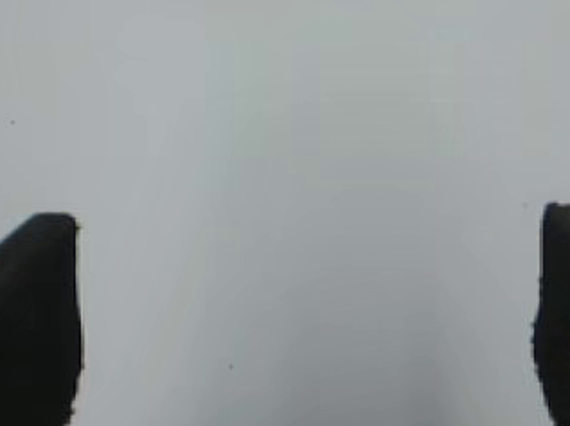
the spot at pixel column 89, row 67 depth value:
40.2 centimeters
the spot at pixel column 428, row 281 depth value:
36.1 centimeters
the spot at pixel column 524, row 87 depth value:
41.3 centimeters
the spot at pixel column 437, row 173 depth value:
38.6 centimeters
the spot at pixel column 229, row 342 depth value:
34.5 centimeters
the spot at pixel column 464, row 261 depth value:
36.7 centimeters
